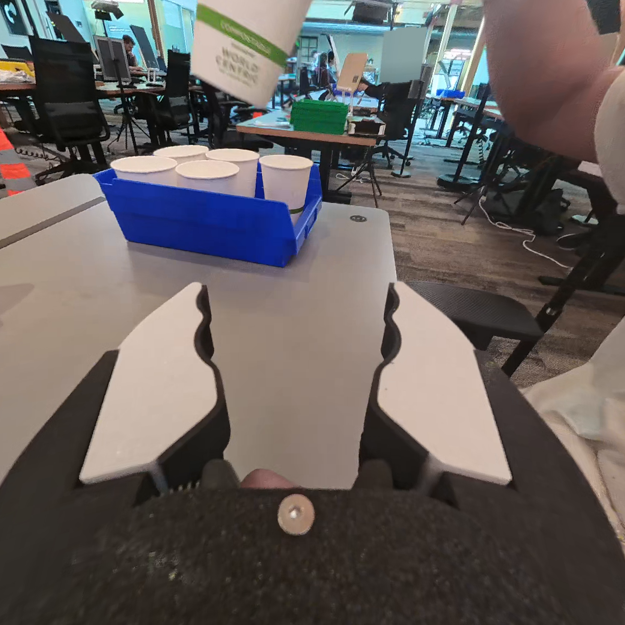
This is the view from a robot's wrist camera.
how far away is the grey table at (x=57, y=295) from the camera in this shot I'd say 35.3 cm.
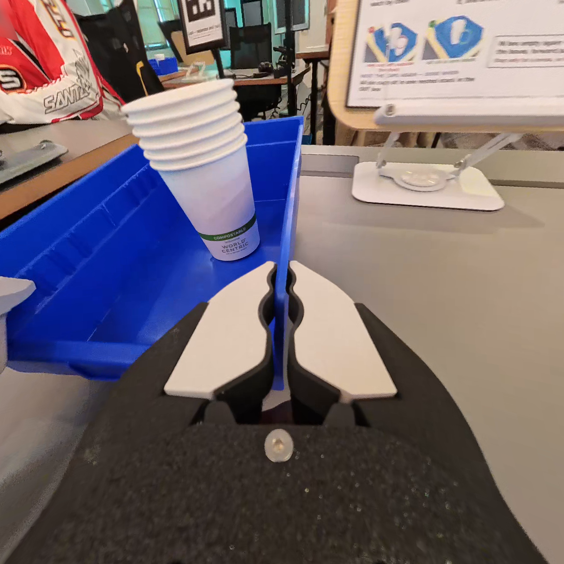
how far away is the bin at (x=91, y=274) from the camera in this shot I'd say 23.0 cm.
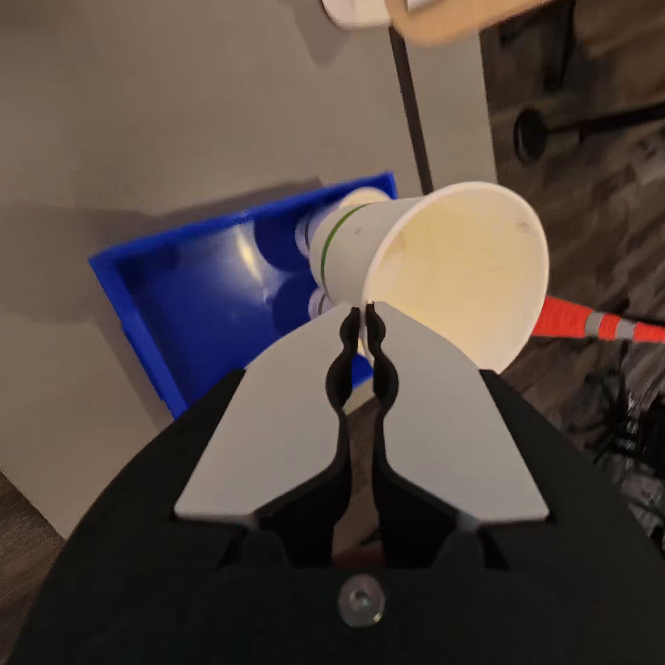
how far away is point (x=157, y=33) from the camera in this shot I'd say 37.2 cm.
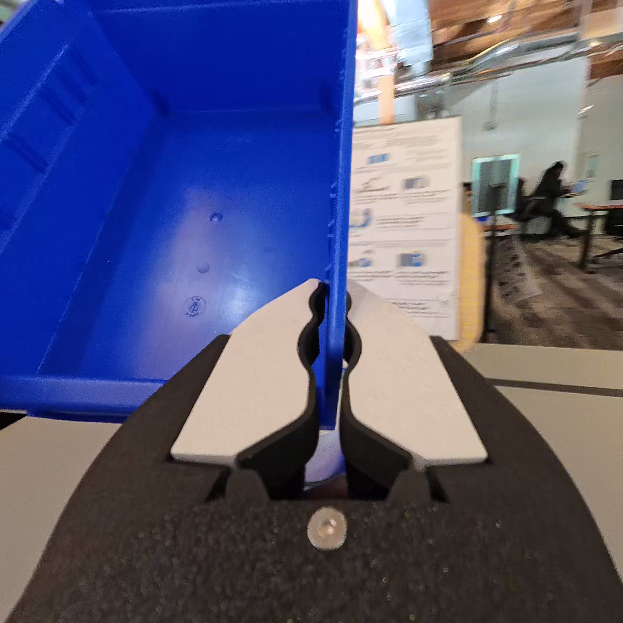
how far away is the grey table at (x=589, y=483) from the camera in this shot I'd say 36.9 cm.
